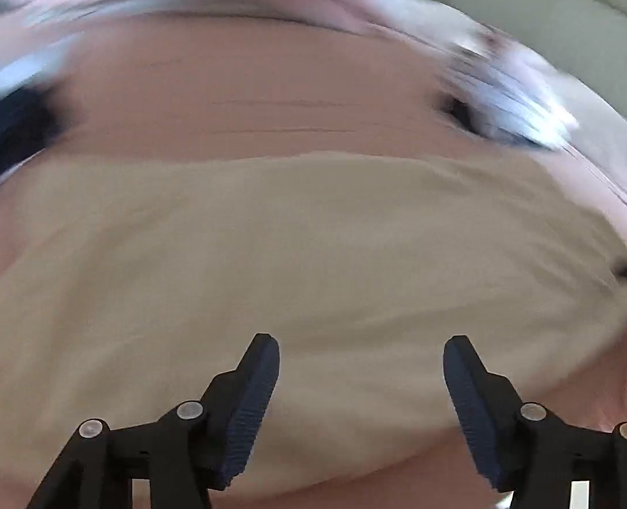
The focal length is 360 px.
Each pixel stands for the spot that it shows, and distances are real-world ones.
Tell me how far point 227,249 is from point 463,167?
0.966 feet

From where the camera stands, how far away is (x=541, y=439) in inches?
2.33

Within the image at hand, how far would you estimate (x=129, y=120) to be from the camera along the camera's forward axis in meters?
0.328

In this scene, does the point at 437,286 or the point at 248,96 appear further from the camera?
the point at 248,96

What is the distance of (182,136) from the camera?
1.061 feet

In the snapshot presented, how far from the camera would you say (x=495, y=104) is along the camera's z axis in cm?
44.6

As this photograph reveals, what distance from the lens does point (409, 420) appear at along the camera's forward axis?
0.186m

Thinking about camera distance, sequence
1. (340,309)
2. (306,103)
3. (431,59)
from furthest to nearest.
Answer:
(431,59)
(306,103)
(340,309)

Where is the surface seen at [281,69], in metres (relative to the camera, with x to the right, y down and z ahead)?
(-0.055, -0.275, 0.479)

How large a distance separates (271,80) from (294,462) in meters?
0.450

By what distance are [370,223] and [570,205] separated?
0.320m

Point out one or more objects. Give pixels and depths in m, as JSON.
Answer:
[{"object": "pink bed sheet", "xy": [260, 85], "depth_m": 0.428}, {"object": "cream garment", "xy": [271, 270], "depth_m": 0.242}]

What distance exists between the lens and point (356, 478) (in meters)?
0.160

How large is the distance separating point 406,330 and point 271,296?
9.2cm

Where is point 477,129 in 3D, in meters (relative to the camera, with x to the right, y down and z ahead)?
(0.241, -0.190, 0.469)

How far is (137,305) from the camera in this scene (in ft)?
0.669

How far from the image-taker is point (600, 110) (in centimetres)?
62.7

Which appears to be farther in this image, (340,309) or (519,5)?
(519,5)
